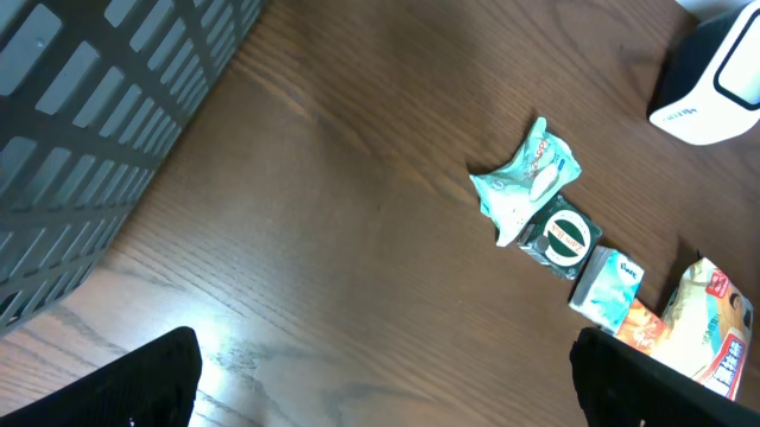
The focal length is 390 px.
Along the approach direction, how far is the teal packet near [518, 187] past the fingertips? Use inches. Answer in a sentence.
Along the tool axis, the teal packet near [518, 187] sits beyond the tool tip by 10.5 in.
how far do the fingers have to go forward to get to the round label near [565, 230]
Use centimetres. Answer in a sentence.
Ignoring sideways offset, the round label near [565, 230] is ahead of the fingertips along the gripper's axis by 26.6 cm.
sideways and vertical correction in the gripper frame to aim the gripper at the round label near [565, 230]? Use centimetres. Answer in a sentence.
The gripper should go 18.2 cm to the right and 11.0 cm down.
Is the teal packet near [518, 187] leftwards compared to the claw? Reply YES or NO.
NO.
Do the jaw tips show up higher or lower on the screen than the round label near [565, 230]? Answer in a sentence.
The jaw tips are lower in the picture.
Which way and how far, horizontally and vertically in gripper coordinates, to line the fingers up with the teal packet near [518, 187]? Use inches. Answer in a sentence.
It's 5.0 in to the right and 2.6 in down in the gripper's frame.
